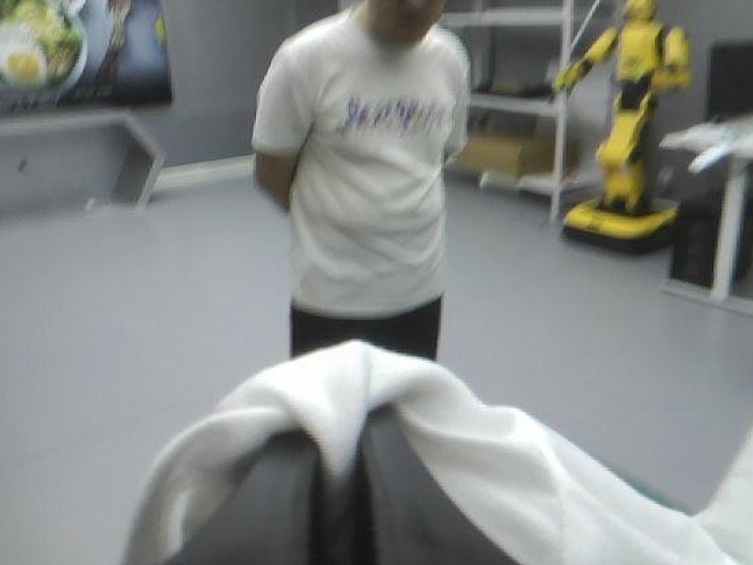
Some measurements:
1. If you stretched a string from the T-shirt seen at (371, 112) straight to the sleeve seen at (285, 112), how long would it be, in m?
0.17
2. What's the depth to the T-shirt, in m?
1.35
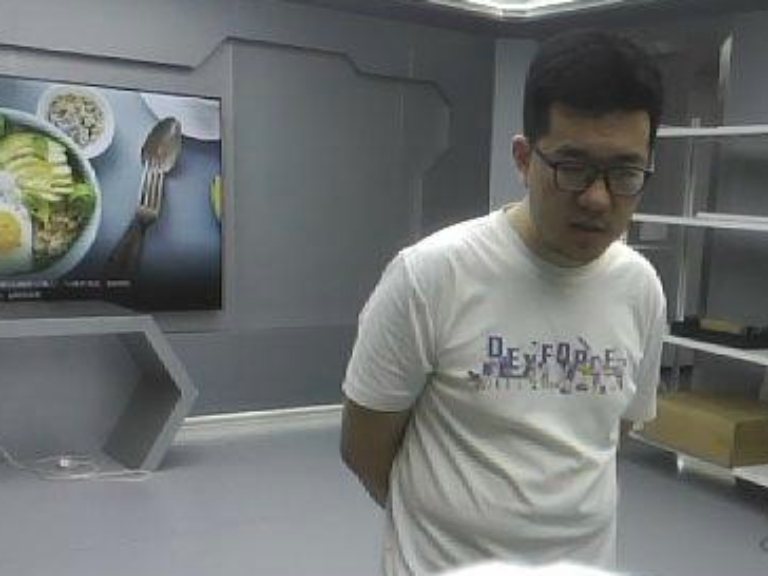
3. If you stretched a string from the sleeve seen at (389, 366) straight to the T-shirt seen at (522, 359), how long would it be, in m?
0.19
4. What's the depth to the sleeve seen at (389, 366), in m?
1.45
